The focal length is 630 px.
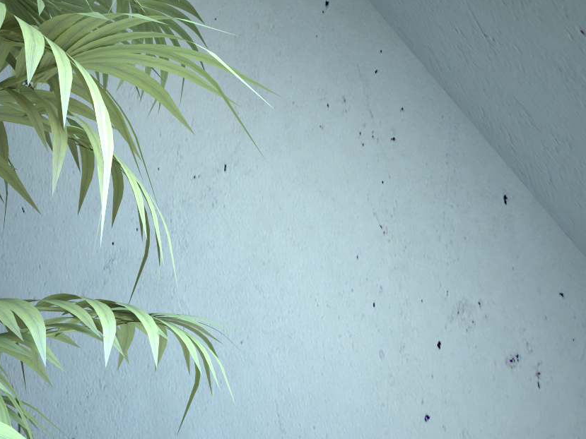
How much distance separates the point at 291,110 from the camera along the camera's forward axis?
1453mm

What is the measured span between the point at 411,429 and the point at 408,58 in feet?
2.80

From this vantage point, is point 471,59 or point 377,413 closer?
point 471,59

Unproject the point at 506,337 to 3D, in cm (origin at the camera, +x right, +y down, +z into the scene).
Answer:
(49, 27, 143)

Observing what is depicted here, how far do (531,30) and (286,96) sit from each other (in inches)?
23.5

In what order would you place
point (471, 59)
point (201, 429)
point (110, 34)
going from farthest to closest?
point (201, 429), point (471, 59), point (110, 34)

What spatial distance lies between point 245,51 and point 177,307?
2.00 feet

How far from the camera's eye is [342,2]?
1474 millimetres

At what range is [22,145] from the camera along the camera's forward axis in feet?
4.70

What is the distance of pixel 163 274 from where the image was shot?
142cm

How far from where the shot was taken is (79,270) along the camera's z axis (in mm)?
1414

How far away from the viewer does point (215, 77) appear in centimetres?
145

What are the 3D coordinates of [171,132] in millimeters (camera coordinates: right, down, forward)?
(-278, -199, 1442)

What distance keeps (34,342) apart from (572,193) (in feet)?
3.75

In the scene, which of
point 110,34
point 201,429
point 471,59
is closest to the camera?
point 110,34

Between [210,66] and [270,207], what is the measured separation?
1.16 ft

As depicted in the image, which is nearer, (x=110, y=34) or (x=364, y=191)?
(x=110, y=34)

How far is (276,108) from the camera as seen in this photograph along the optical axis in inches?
57.2

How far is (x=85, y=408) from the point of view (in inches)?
54.8

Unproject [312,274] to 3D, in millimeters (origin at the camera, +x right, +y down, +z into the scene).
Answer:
(45, 126, 1427)

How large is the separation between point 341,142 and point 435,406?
64 cm

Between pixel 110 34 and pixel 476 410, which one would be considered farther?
pixel 476 410

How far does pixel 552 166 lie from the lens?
1.27 metres
